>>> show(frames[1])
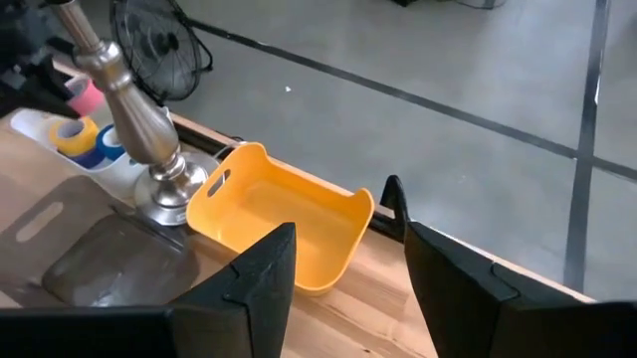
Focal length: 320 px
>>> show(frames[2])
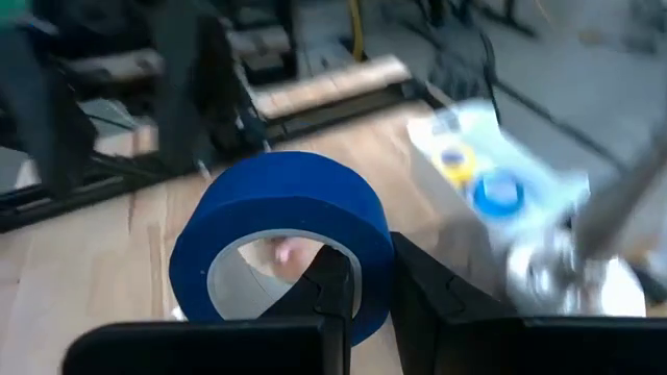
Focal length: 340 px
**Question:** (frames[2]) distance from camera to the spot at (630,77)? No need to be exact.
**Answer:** The depth of the spot at (630,77) is 222cm.

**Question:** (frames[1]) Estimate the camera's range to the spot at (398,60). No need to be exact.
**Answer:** The camera sees the spot at (398,60) at a depth of 214cm.

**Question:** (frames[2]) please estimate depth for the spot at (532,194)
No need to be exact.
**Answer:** The photo places the spot at (532,194) at a depth of 44cm.

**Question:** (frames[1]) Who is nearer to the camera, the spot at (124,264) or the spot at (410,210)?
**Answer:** In the depth comparison of the spot at (124,264) and the spot at (410,210), the closer one is the spot at (124,264).

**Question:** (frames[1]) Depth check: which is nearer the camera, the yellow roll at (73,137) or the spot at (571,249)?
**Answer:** In the comparison between the yellow roll at (73,137) and the spot at (571,249), the closer to the camera is the yellow roll at (73,137).

